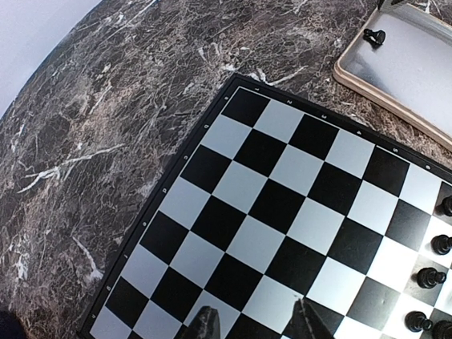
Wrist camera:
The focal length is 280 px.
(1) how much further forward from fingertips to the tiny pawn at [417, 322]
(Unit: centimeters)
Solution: 2.8cm or so.
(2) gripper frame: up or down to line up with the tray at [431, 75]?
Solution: In gripper coordinates, the vertical direction toward the tray at [431, 75] is up.
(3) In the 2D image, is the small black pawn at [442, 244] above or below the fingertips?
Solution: In the 2D image, the small black pawn at [442, 244] is above the fingertips.
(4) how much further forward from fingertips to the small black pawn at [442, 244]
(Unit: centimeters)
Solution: 6.5cm or so.
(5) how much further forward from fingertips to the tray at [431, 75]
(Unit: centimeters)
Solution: 19.6cm or so.
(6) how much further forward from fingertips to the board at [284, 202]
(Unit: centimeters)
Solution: 10.9cm or so.
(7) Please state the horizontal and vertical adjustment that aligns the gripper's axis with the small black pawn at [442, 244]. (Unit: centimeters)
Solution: The gripper should go 13.8cm to the right and 2.8cm down.
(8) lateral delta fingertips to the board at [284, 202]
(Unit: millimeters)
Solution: Estimate: 22mm to the right.
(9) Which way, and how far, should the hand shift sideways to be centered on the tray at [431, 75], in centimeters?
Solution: For the tray at [431, 75]: 19.0cm to the right.
